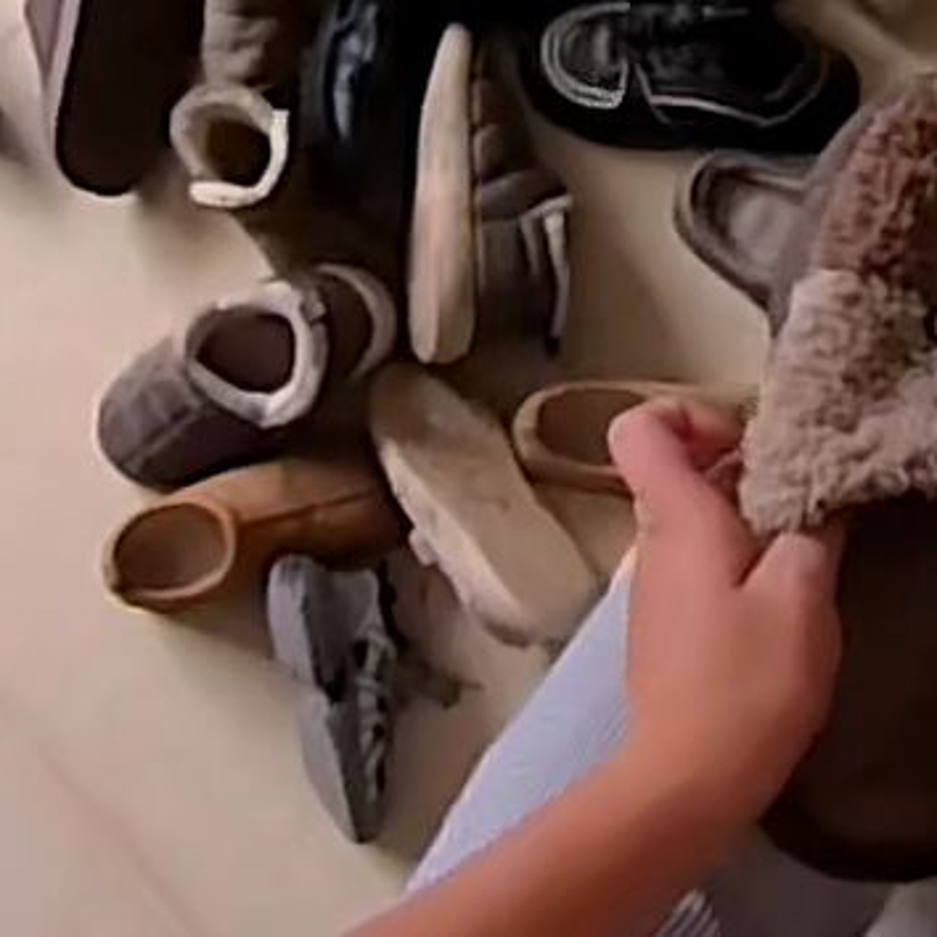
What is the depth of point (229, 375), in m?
1.382
